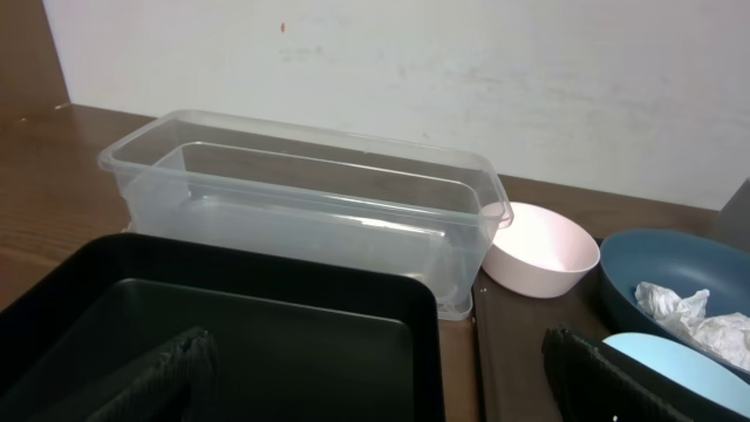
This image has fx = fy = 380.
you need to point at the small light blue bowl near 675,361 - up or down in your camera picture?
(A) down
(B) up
A
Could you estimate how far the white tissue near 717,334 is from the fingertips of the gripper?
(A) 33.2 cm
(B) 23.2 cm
A
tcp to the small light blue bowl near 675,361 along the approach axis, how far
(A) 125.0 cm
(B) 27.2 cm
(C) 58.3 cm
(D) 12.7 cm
D
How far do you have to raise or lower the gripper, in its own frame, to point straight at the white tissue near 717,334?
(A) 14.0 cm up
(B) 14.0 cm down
B
